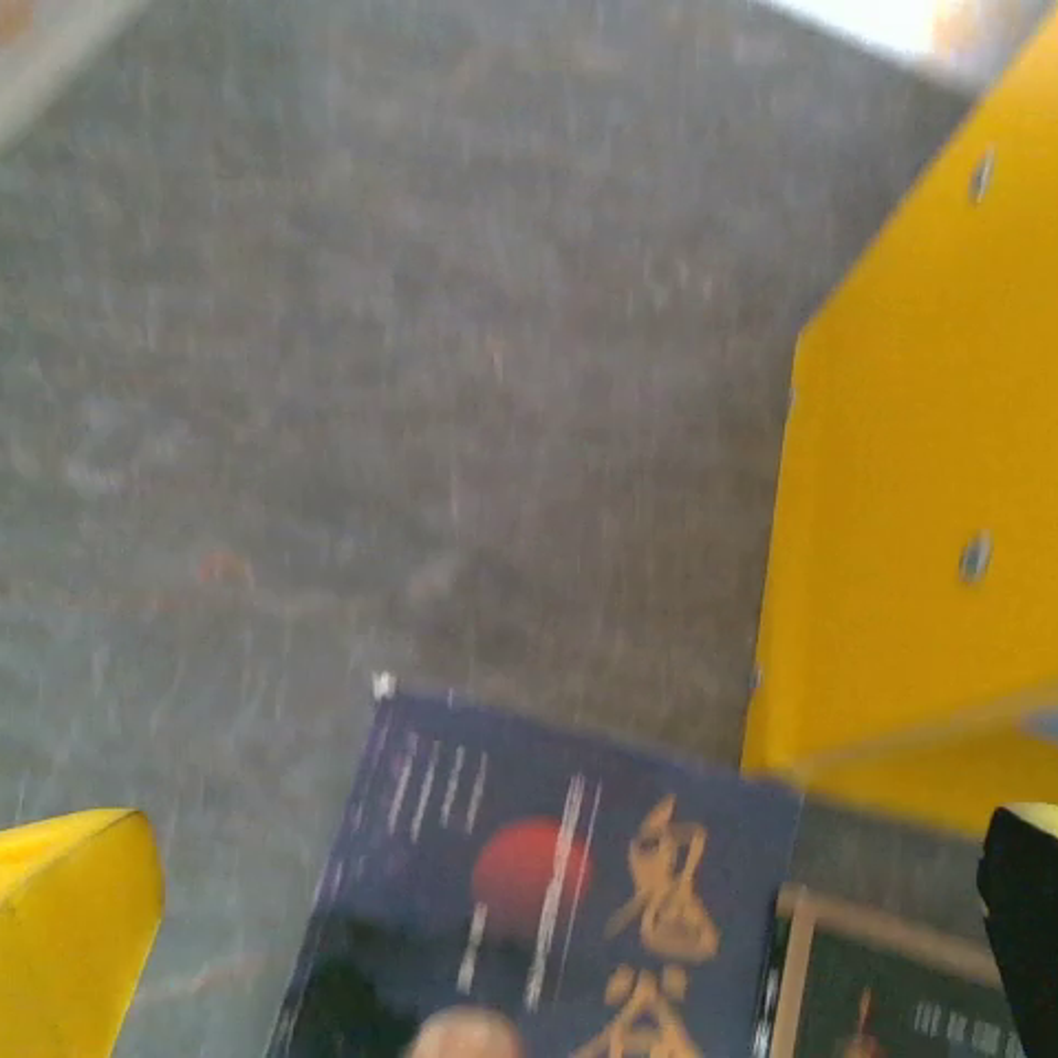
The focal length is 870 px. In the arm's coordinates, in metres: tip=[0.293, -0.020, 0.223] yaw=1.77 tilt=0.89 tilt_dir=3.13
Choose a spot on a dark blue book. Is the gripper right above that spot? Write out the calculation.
Dark blue book: pixel (574, 882)
Going straight down, the gripper lands at: (415, 891)
Error right in the image ≈ 0.050 m
Error up in the image ≈ 0.002 m
Image right, in the arm's axes = (cos(yaw), sin(yaw)) = (cos(1.77), sin(1.77)) = (-0.198, 0.980)
Image up, in the arm's axes = (-sin(yaw), cos(yaw)) = (-0.980, -0.198)
Move = error right · image right + error up · image up = 0.050 · (-0.198, 0.980) + 0.002 · (-0.980, -0.198) = (-0.012, 0.049) m
Target = tip + move = (0.293, -0.020) + (-0.012, 0.049) = (0.281, 0.029) m
Length of the move = √((-0.012)² + 0.049²) = 0.050 m
Lined up (within 0.02 m)? 0.050 ≥ 0.02, so no
